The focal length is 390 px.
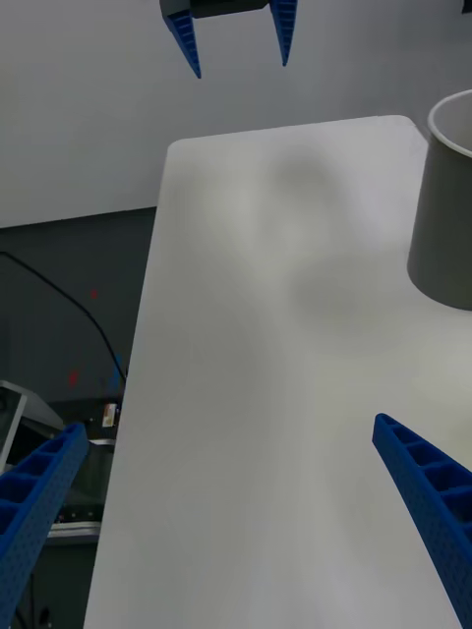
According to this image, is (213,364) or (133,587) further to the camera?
(213,364)

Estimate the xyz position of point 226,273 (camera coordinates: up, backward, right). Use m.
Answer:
(0.074, -0.653, -0.009)

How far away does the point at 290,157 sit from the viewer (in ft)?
2.960

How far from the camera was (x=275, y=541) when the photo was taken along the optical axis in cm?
38.8

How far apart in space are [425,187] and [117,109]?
1.677 metres

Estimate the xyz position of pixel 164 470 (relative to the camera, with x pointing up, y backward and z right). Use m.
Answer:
(-0.175, -0.441, -0.077)

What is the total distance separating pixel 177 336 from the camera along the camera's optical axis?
56.9 cm

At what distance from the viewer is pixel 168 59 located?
164.0 centimetres

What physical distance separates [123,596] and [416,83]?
2.221 meters

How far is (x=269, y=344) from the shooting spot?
55.0 centimetres

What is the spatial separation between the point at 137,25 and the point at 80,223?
100.0 cm

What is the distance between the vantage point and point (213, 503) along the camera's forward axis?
0.415 meters

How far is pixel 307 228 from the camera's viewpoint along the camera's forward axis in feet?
2.366

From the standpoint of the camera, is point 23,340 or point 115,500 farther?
point 23,340

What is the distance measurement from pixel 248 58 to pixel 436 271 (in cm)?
156.5

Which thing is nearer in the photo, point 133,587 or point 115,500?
point 133,587

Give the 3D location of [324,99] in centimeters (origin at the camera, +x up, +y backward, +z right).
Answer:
(103.7, -182.1, 44.2)

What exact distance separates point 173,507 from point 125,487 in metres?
0.060

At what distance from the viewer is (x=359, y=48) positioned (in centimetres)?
168.4

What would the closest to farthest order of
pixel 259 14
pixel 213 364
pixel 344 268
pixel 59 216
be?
pixel 213 364
pixel 344 268
pixel 259 14
pixel 59 216

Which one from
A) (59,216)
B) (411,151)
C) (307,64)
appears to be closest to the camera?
(411,151)

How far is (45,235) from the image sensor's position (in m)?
2.103

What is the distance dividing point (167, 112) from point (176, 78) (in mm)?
152
